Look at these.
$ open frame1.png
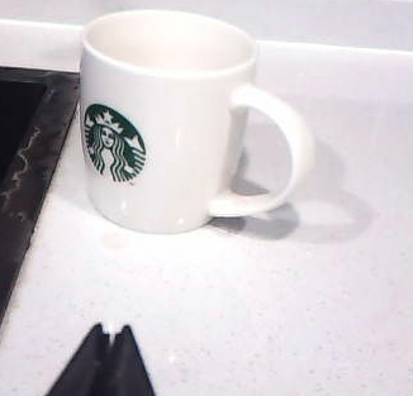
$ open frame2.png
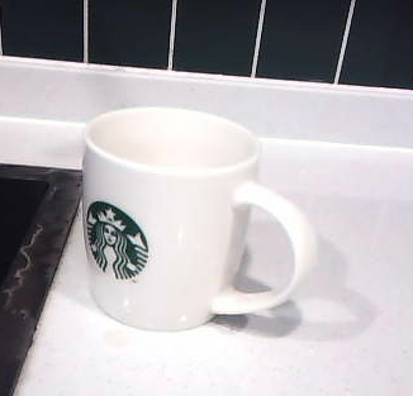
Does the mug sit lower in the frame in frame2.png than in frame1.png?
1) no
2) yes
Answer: 2)
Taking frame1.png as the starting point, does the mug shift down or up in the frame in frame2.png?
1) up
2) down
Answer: 2)
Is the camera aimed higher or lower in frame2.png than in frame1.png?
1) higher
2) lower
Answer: 1)
